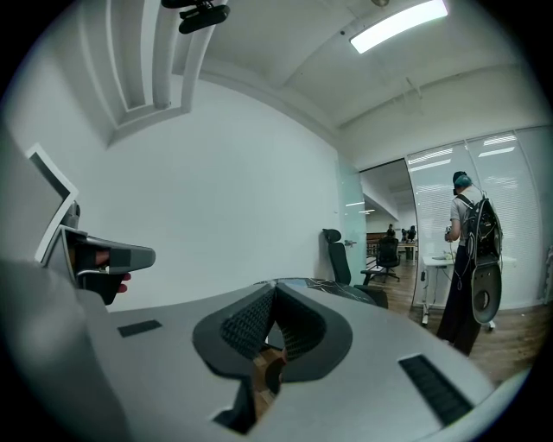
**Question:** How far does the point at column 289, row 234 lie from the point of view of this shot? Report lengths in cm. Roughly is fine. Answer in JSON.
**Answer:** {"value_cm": 118}

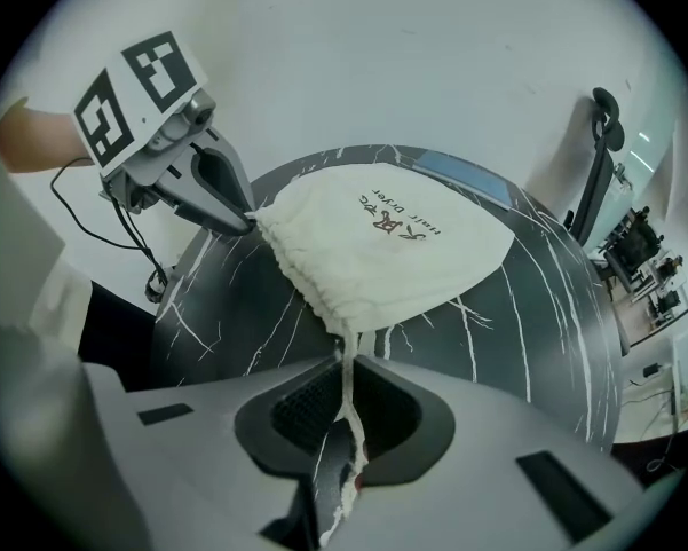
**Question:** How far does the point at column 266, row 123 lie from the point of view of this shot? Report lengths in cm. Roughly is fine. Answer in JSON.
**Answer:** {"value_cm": 33}

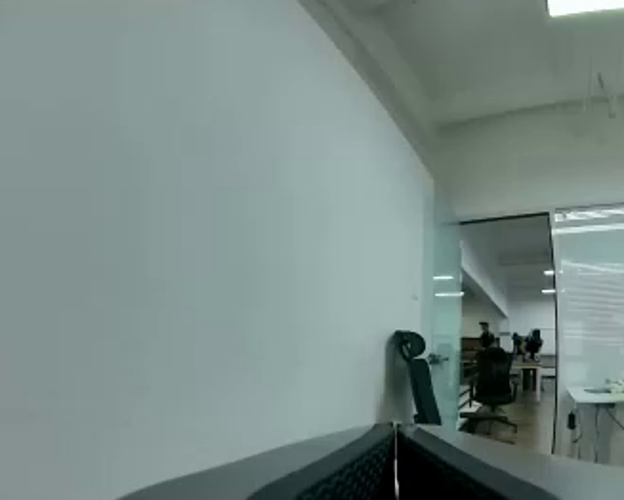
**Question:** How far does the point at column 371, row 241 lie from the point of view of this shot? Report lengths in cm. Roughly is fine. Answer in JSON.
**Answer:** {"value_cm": 146}

